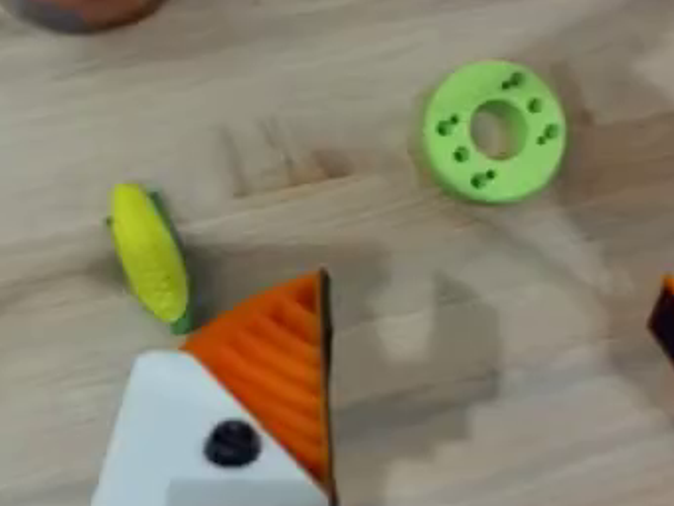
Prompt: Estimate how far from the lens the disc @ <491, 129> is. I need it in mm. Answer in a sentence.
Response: The disc @ <491, 129> is at a depth of 464 mm.

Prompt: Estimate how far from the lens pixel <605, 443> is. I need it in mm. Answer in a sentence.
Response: Pixel <605, 443> is at a depth of 461 mm.

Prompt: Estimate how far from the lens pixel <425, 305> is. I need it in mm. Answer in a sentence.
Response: Pixel <425, 305> is at a depth of 451 mm.

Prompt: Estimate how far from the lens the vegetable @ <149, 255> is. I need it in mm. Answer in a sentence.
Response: The vegetable @ <149, 255> is at a depth of 398 mm.

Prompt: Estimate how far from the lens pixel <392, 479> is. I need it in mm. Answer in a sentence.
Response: Pixel <392, 479> is at a depth of 439 mm.

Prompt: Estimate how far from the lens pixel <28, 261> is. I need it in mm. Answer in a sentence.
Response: Pixel <28, 261> is at a depth of 418 mm.

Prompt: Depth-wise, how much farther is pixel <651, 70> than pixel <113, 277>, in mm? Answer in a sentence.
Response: How much farther pixel <651, 70> is than pixel <113, 277> from the camera: 64 mm.

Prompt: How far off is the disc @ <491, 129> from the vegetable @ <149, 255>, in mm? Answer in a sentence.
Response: The segment joining the vegetable @ <149, 255> and the disc @ <491, 129> has a length of 228 mm.

